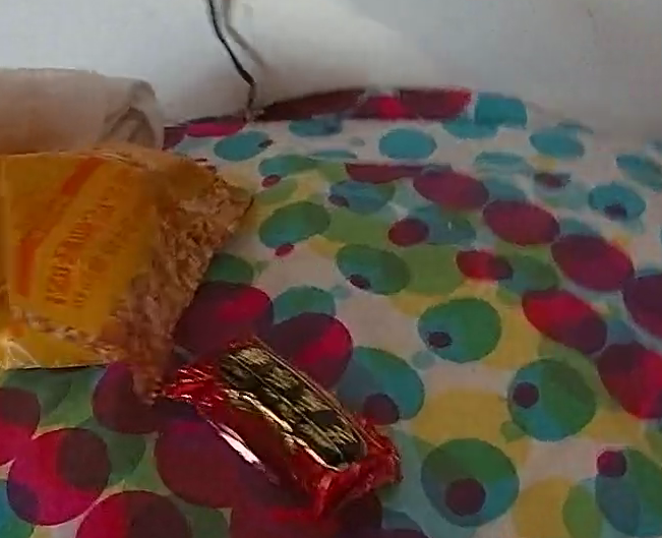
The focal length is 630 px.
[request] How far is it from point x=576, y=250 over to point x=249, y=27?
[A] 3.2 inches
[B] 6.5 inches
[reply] B
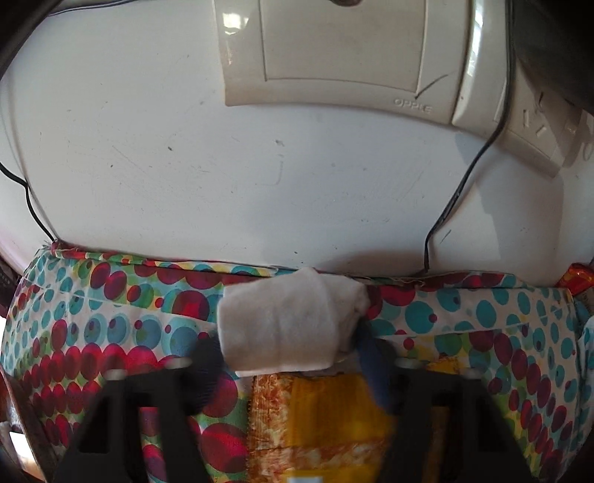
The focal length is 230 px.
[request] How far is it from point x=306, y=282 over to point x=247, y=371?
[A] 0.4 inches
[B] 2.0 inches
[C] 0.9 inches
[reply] B
